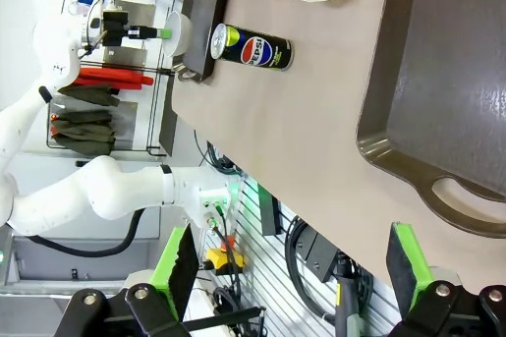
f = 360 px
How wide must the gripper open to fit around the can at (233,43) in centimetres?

4.6 centimeters.

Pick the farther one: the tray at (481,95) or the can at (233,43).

The can.

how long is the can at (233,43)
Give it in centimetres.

12.5 centimeters.

